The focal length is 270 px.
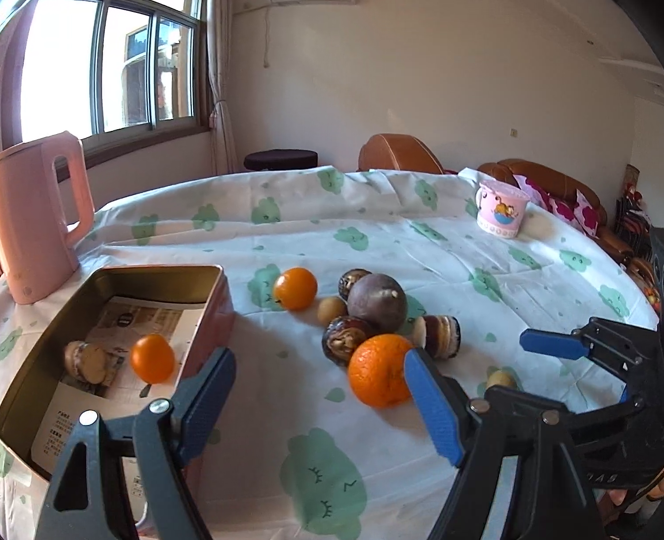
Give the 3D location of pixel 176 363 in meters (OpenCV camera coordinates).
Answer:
(-0.115, 0.069, 0.168)

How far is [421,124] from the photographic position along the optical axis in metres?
2.139

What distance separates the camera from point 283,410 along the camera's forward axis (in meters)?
0.150

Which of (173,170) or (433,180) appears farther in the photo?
(173,170)

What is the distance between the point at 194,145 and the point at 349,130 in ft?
4.363

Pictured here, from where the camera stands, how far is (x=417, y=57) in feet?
5.889

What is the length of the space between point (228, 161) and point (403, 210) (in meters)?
2.082

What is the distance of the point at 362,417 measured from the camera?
0.149 meters

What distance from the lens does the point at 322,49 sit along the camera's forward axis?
71.08 inches

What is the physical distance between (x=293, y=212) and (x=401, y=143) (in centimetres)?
123.4

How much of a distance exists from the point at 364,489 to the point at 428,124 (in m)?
2.652

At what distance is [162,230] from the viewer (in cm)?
32.5

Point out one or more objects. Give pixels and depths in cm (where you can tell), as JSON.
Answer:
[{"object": "pink tin box", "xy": [212, 314], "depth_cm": 16.6}, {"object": "pink cartoon cup", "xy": [501, 212], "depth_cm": 39.1}, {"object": "layered roll", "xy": [442, 336], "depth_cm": 17.6}, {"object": "pink kettle", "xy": [35, 217]}, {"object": "purple passion fruit", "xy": [378, 303], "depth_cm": 18.6}, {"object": "small orange fruit", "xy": [152, 358], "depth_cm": 14.2}]

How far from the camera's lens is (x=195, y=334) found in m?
0.139

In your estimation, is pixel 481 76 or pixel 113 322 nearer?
pixel 113 322

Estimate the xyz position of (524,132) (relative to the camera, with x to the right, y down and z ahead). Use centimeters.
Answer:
(203.9, -146.5, 203.1)

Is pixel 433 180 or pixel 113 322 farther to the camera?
pixel 433 180

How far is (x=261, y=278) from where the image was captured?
0.875 feet
